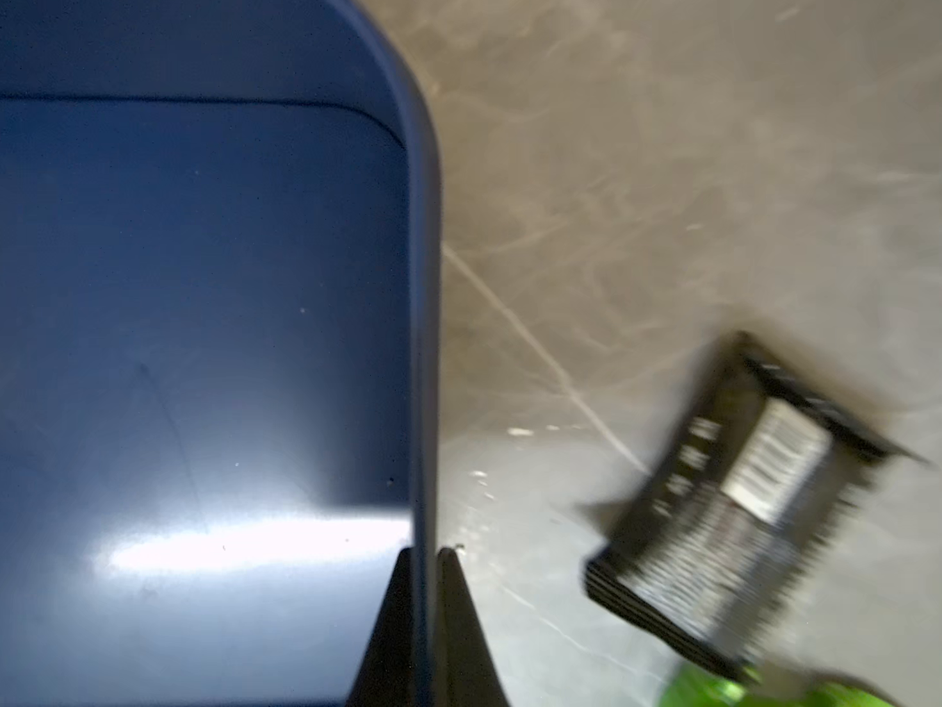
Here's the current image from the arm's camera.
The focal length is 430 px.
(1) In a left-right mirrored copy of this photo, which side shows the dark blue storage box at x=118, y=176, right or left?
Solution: right
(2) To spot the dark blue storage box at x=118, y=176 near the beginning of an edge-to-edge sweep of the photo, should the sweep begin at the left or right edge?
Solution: left
